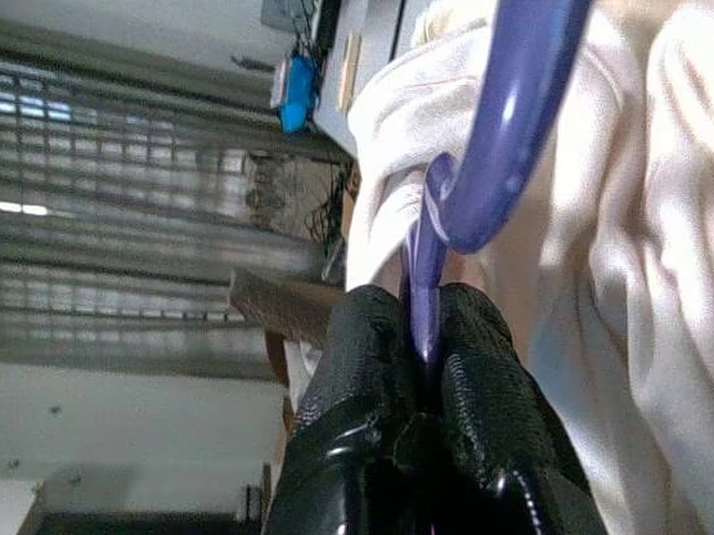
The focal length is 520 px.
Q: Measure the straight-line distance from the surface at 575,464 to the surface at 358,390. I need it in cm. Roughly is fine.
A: 3
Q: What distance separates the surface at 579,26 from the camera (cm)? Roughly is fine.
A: 5
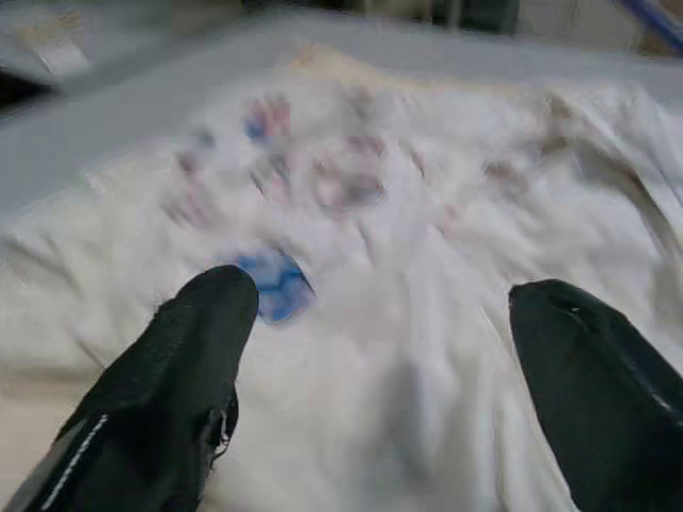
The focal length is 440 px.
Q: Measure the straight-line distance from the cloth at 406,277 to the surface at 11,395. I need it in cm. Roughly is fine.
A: 20
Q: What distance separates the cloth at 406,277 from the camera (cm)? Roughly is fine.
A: 20
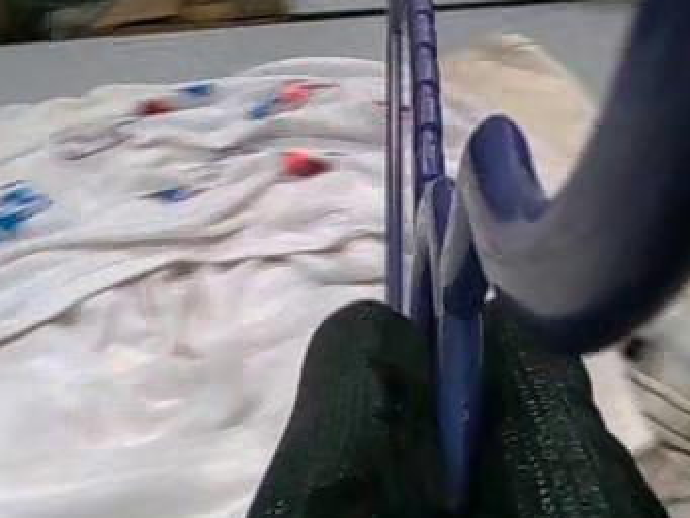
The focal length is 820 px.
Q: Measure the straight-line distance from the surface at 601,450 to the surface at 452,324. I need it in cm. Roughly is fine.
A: 2
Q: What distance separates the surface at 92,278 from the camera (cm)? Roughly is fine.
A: 30
